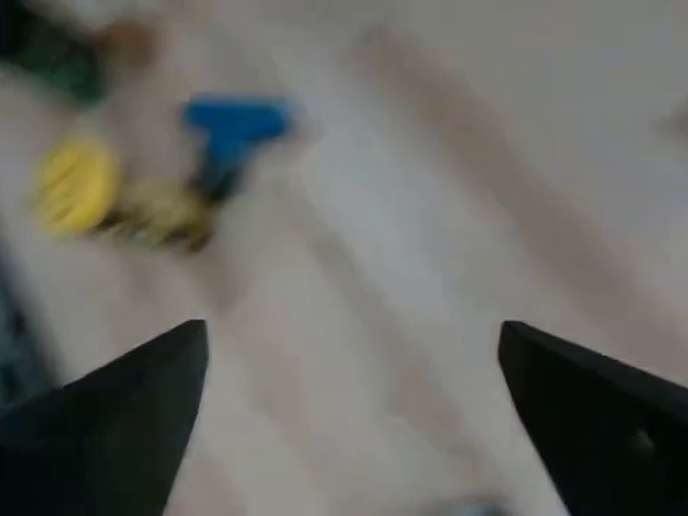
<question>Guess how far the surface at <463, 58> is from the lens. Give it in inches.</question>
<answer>That's 10.8 inches.</answer>
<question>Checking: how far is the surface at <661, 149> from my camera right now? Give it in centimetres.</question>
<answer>The camera is 23.8 centimetres from the surface at <661, 149>.</answer>
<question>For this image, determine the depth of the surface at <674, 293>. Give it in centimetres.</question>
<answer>Maybe 23.1 centimetres.</answer>
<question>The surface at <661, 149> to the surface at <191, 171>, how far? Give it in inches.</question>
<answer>Best guess: 11.1 inches.</answer>
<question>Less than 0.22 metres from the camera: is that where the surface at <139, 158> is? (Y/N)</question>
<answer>N</answer>
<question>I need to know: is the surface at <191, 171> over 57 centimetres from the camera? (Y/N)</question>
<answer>N</answer>
